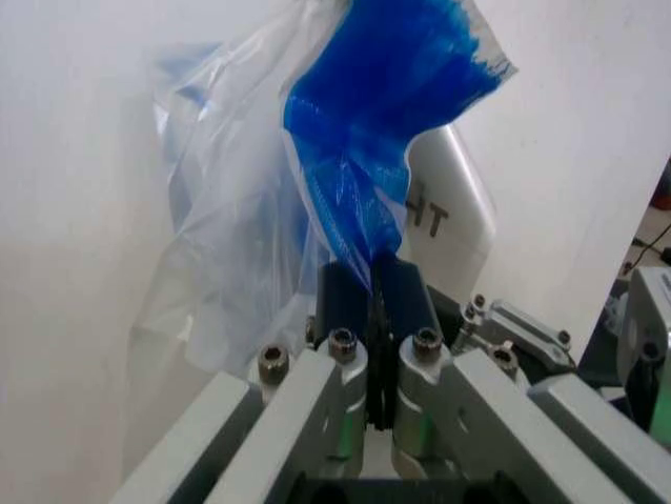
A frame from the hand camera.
The photo places the point at (x=621, y=179) at a depth of 47.1 cm.
Measured in 3D, the distance from the point at (x=232, y=46) to the point at (x=395, y=121) is 18.8 cm.
The distance of the point at (x=175, y=289) from the point at (x=621, y=179) is about 57.1 cm.
The distance from the camera to the point at (x=395, y=121) is 11.5 cm.
distance from the point at (x=572, y=22) to the point at (x=27, y=440) is roughly 61.6 cm
